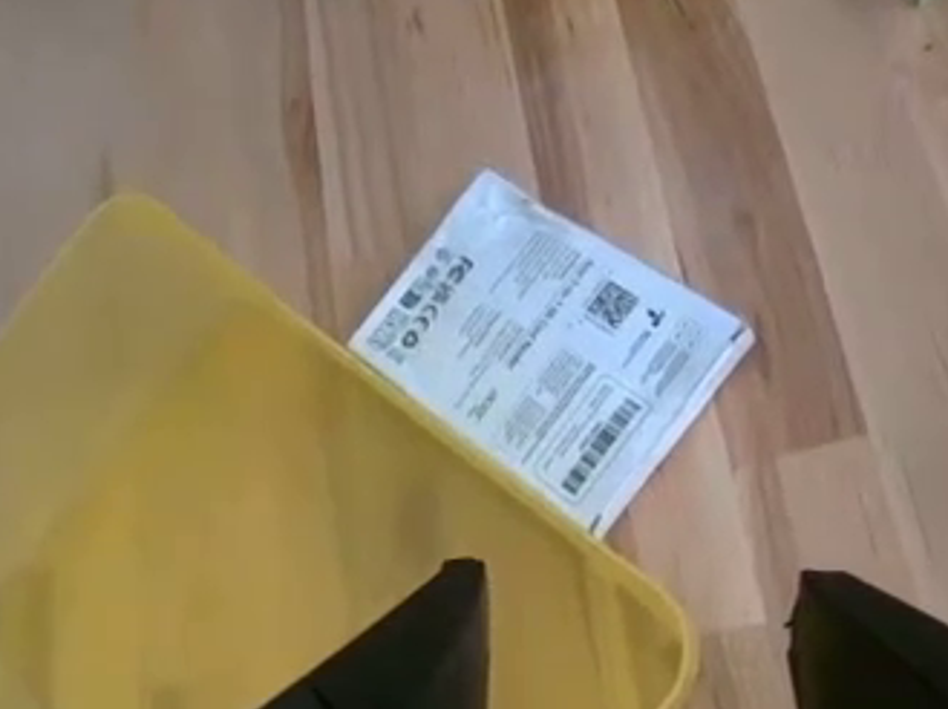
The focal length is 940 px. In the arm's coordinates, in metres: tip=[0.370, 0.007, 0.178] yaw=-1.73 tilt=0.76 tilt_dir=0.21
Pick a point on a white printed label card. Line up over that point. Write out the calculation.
White printed label card: at (554, 347)
Where the gripper would land: (804, 700)
Offset right in the image ~ -0.071 m
Offset up in the image ~ 0.114 m
Image right, in the arm's axes = (cos(yaw), sin(yaw)) = (cos(-1.73), sin(-1.73)) = (-0.159, -0.987)
Image up, in the arm's axes = (-sin(yaw), cos(yaw)) = (0.987, -0.159)
Move = offset right * image right + offset up * image up = -0.071 * (-0.159, -0.987) + 0.114 * (0.987, -0.159) = (0.124, 0.052) m
New position = tip + move = (0.370, 0.007) + (0.124, 0.052) = (0.494, 0.059) m
Distance to move = sqrt(0.124**2 + 0.052**2) = 0.134 m
Lined up already (within 0.02 m)? 0.134 >= 0.02, so no
